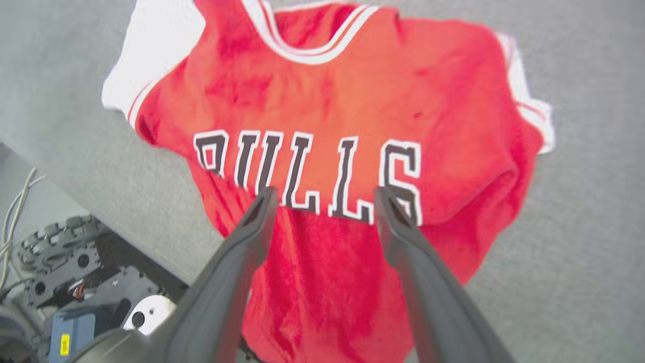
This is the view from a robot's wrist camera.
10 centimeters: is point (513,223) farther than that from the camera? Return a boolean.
true
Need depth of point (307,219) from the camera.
18.1 centimeters
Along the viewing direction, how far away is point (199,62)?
17.7 centimeters
